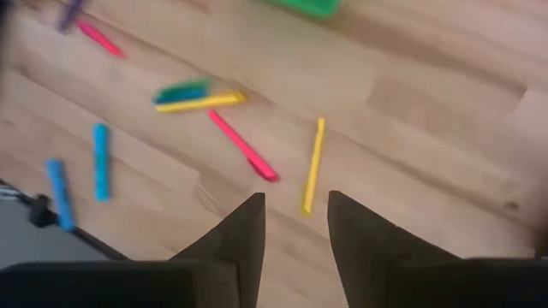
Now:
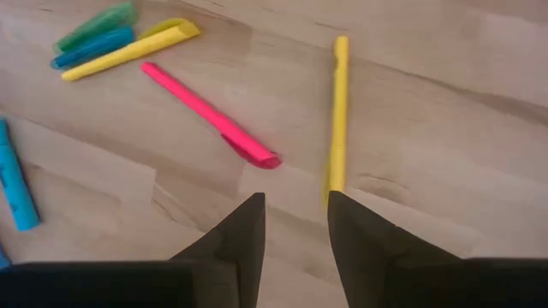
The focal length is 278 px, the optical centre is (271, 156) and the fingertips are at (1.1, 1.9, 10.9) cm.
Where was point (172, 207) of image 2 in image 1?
[206, 199]
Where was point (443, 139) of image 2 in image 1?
[370, 180]
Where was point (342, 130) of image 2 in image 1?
[316, 167]
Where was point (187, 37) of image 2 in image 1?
[238, 101]
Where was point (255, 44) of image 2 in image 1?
[275, 112]
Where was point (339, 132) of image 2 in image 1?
[314, 167]
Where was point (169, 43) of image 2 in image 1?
[227, 102]
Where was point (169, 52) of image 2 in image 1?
[225, 107]
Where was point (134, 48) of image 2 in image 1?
[206, 101]
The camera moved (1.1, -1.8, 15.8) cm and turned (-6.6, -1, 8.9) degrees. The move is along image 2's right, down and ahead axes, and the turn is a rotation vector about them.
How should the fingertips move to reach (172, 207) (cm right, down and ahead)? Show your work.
Match in image 1: (206, 199)
Lens distortion: small
Corrected for the turn = (206, 199) rotated by (6.6, 1, -8.9) degrees = (217, 176)
Parallax in x = 217 − 172 = 45 px
Pixels from centre = 217 − 271 = -54 px
Depth = (focal length × move right − pixels from centre × move ahead) / parallax = (278 × 1.1 − (-54) × 15.8) / 45 = (305.8 − (-853.2)) / 45 = 1159 / 45 = 25.8 cm
Right of the camera = (x − centre x) × depth / focal length = (172 − 271) × 25.8 / 278 = -9.2 cm
Down from the camera = (y − centre y) × depth / focal length = (207 − 156) × 25.8 / 278 = 4.7 cm
Offset = (right, down, depth) − fingertips = (-9.2, 4.7, 25.8) − (1.1, 1.9, 10.9) = (-10.3, 2.8, 14.9) cm
Would the fingertips close on that exact spot? no
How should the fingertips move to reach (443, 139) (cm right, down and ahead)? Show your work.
Match in image 1: (370, 180)
Lens distortion: small
Corrected for the turn = (370, 180) rotated by (6.6, 1, -8.9) degrees = (376, 132)
Parallax in x = 376 − 443 = -67 px
Pixels from centre = 376 − 271 = 105 px
Depth = (focal length × move right − pixels from centre × move ahead) / parallax = (278 × 1.1 − 105 × 15.8) / (-67) = (305.8 − 1659) / (-67) = -1353.2 / (-67) = 20.2 cm
Right of the camera = (x − centre x) × depth / focal length = (443 − 271) × 20.2 / 278 = 12.5 cm
Down from the camera = (y − centre y) × depth / focal length = (139 − 156) × 20.2 / 278 = -1.2 cm
Offset = (right, down, depth) − fingertips = (12.5, -1.2, 20.2) − (1.1, 1.9, 10.9) = (11.4, -3.1, 9.3) cm
Would the fingertips close on that exact spot? no
